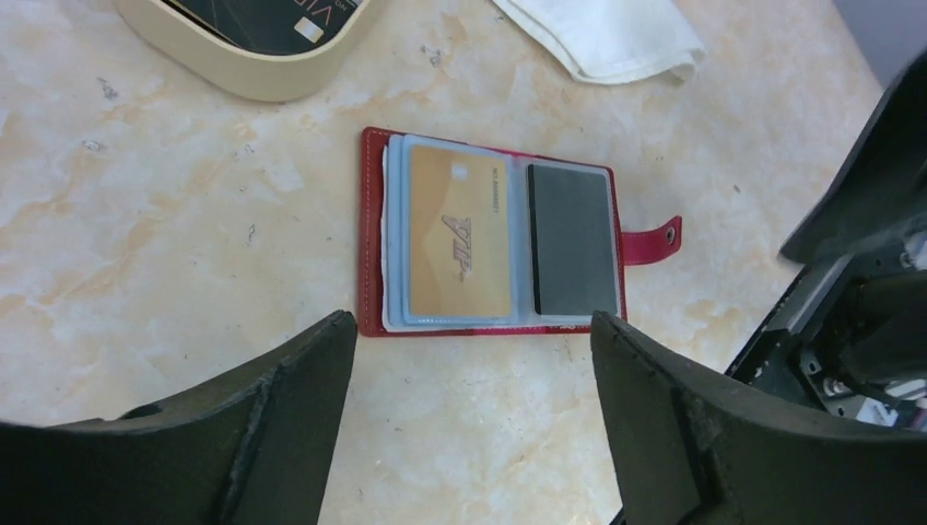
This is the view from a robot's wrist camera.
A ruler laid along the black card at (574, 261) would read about 8.4 cm.
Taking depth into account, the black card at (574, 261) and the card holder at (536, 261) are 2.4 cm apart.
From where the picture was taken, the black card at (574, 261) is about 26.5 cm away.
